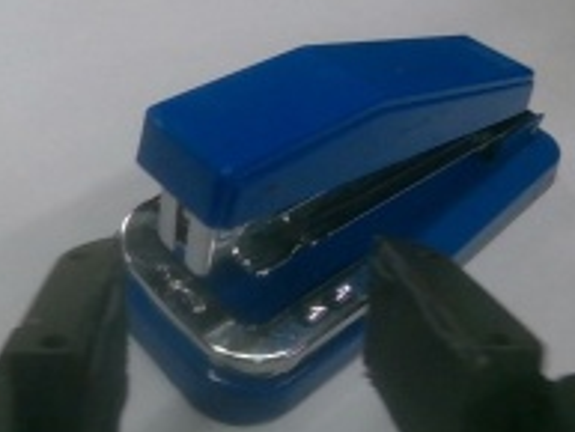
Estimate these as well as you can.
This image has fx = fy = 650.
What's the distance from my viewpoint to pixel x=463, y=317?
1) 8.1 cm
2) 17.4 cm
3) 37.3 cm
1

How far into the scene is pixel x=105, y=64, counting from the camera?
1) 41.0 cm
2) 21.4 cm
2

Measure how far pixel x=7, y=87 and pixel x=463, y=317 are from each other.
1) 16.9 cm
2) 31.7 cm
1

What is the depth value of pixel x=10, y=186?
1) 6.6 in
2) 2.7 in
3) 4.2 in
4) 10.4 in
1

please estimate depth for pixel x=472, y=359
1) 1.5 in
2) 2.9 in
2

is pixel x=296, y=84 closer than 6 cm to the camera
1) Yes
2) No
2

